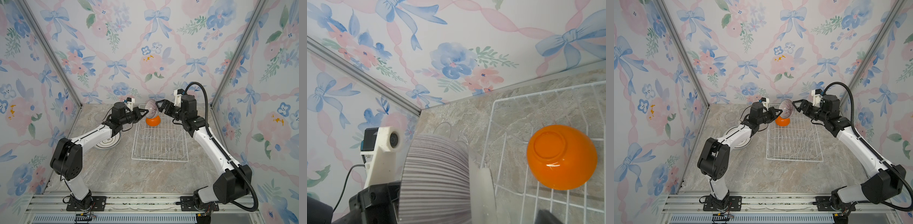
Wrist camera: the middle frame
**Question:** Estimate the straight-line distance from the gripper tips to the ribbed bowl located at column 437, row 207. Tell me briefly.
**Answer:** 1.1 cm, roughly.

